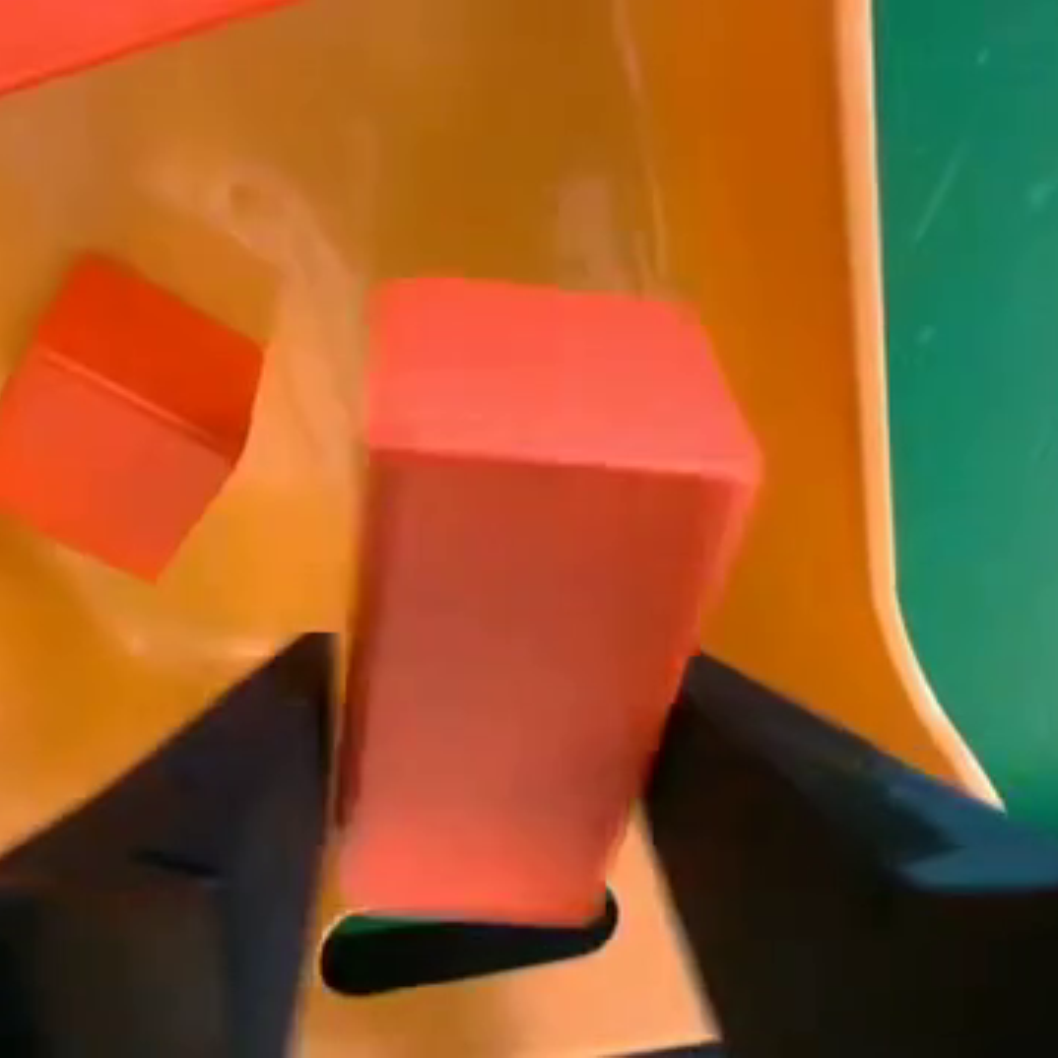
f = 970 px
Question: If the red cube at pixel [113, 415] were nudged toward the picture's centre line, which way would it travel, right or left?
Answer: right

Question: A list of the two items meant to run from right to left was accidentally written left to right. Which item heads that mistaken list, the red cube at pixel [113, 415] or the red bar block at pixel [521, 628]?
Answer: the red cube

